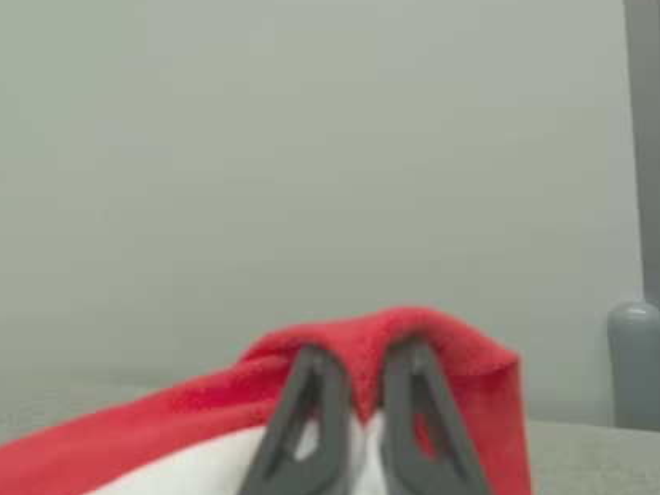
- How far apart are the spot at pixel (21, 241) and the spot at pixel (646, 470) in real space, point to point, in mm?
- 702 millimeters.
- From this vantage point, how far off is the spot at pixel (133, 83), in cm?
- 63.6 centimeters.
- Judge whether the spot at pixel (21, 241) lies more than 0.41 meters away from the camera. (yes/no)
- Yes.
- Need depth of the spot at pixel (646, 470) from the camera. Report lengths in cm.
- 25.6 centimeters.
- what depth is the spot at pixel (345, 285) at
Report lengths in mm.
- 640 millimeters.
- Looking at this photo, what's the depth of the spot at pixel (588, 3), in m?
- 0.451 meters.
